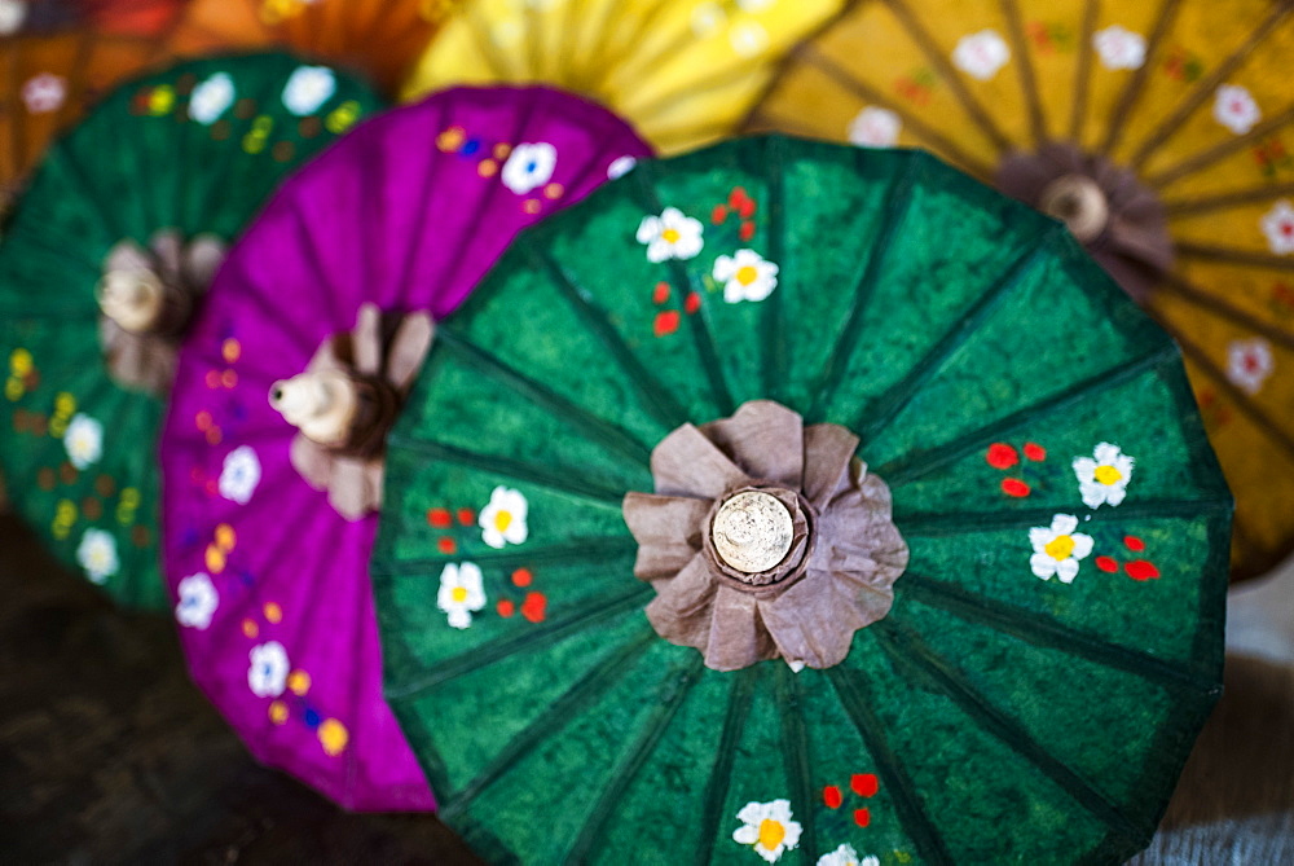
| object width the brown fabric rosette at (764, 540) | 5 inches. |
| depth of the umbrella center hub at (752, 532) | 23 inches. |
